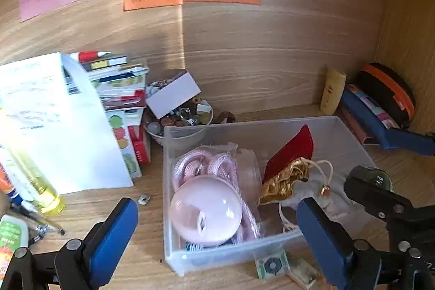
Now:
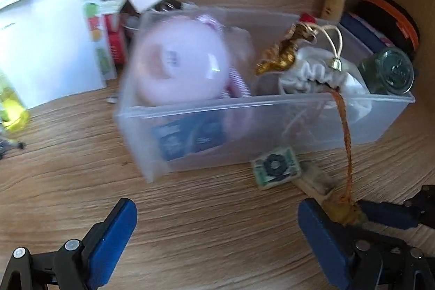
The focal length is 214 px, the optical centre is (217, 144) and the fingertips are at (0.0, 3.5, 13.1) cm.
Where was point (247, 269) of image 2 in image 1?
out of view
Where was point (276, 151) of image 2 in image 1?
[274, 254]
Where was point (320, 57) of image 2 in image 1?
[314, 184]
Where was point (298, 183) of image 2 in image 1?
[290, 274]
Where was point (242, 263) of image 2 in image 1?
out of view
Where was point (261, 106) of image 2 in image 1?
[264, 244]
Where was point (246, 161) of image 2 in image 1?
[252, 261]
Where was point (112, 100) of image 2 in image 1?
[142, 202]
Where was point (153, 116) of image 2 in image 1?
[189, 257]
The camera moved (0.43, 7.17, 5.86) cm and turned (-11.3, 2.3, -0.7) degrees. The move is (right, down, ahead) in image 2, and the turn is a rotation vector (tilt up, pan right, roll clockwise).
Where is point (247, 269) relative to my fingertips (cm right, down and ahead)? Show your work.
In image 1: out of view, so can't triangulate
Estimated depth ≈ 12.8 cm
Right of the camera ≈ 2.1 cm
Down from the camera ≈ 8.6 cm
Offset = (right, down, depth) - fingertips = (2.1, 8.6, 12.8) - (0.0, 3.5, 13.1) = (2.1, 5.1, -0.3) cm
Would closing now pinch that exact spot? no
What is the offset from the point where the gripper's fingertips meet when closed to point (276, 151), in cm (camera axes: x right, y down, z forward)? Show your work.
In image 1: (274, 254)
Lens distortion: too large to triangulate
Estimated depth ≈ 17.4 cm
Right of the camera ≈ 5.0 cm
Down from the camera ≈ 0.6 cm
Offset = (right, down, depth) - fingertips = (5.0, 0.6, 17.4) - (0.0, 3.5, 13.1) = (5.0, -2.9, 4.3) cm
Would closing now pinch that exact spot? no
